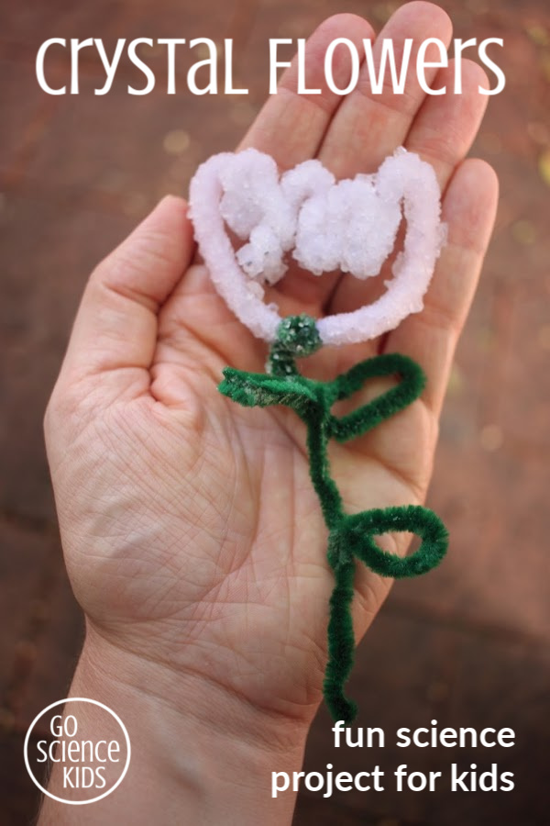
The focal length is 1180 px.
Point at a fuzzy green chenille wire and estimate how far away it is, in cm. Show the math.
Position in the image: (335, 516)
Edge pixels: (310, 318), (354, 717)
Size in pixels = sqrt((354 - 310)**2 + (717 - 318)**2) = 401 px
Real size ~ 9.8 cm
Depth = focal length * real size / size in pixels = 1180 * 9.8 / 401 = 28.8 cm
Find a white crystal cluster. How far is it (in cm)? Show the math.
Position in the image: (316, 235)
Edge pixels: (193, 222), (439, 246)
Size in pixels = sqrt((439 - 193)**2 + (246 - 222)**2) = 247 px
Real size ~ 6.5 cm
Depth = focal length * real size / size in pixels = 1180 * 6.5 / 247 = 31.1 cm
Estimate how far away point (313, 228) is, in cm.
30.8
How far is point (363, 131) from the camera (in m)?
0.322
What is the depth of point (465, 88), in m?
0.317
